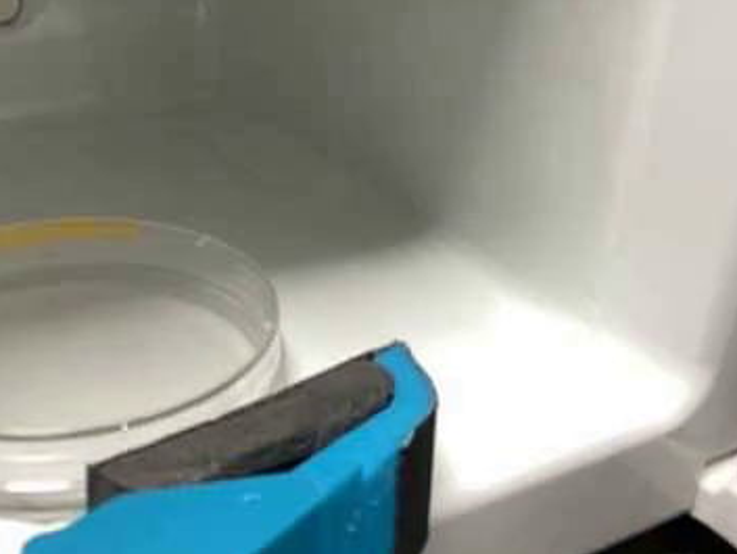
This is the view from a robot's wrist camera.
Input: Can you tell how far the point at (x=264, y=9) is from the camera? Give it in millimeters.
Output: Looks like 366 mm.
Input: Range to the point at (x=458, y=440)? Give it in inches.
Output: About 8.3 in.
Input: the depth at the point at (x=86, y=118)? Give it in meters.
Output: Maybe 0.393 m.
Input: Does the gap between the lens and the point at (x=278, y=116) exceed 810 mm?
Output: no
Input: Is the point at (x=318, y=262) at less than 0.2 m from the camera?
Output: no
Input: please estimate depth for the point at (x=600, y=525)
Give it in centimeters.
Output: Depth: 22.6 cm.
